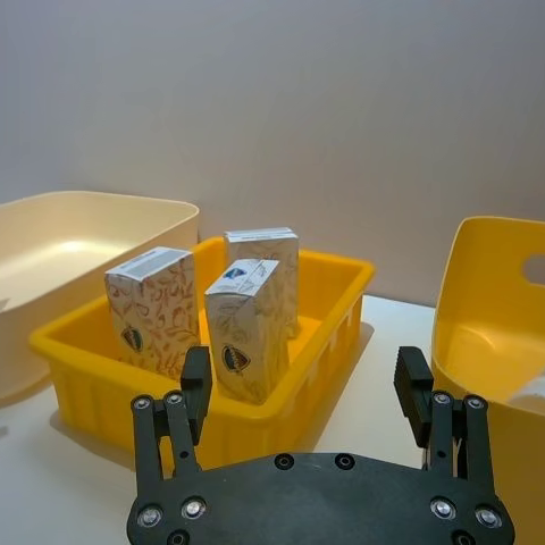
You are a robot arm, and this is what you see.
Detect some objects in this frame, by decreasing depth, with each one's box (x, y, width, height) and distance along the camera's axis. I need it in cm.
1. small patterned carton: [225, 227, 74, 110], 38.6 cm
2. small patterned carton: [106, 246, 94, 134], 31.4 cm
3. small patterned carton: [206, 259, 82, 145], 28.5 cm
4. yellow plastic basket: [31, 238, 343, 230], 27.5 cm

